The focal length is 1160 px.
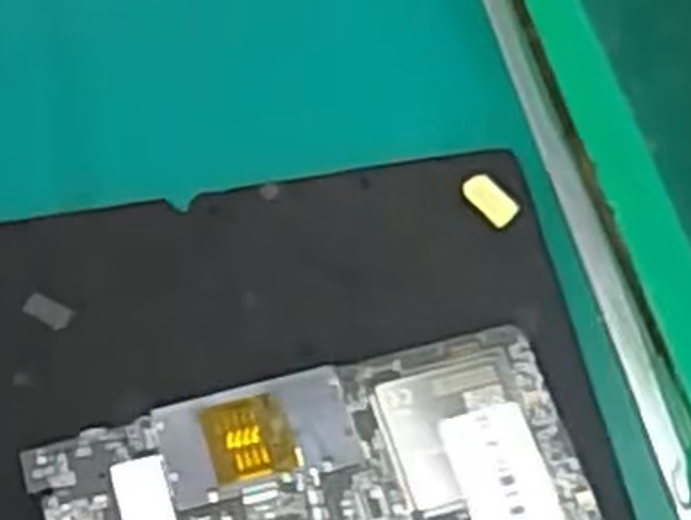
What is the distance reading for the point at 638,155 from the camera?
1.303 feet

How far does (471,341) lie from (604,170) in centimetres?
8.1

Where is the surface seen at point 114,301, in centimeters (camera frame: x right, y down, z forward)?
(-7.3, 1.3, 36.3)

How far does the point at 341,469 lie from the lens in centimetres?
33.8

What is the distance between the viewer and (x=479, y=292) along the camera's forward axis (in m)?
0.374

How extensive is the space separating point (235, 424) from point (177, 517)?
0.032m

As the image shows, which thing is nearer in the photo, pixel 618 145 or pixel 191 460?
pixel 191 460

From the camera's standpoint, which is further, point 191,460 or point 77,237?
point 77,237

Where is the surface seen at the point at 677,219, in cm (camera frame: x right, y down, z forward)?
(10.6, -1.3, 38.8)

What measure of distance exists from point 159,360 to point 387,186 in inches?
3.82

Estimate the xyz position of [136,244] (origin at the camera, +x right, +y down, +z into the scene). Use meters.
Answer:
(-0.068, -0.005, 0.372)

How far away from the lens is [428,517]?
335mm

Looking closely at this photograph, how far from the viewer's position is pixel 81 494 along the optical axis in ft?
1.074

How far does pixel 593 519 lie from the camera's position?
1.126ft

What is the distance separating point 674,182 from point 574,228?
0.035 metres

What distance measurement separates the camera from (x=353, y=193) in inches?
15.33

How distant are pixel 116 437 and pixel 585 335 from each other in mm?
151

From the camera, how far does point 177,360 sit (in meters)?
0.354

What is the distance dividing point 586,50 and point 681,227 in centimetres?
7.2

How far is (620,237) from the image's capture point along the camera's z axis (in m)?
0.389

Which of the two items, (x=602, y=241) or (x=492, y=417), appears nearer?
(x=492, y=417)
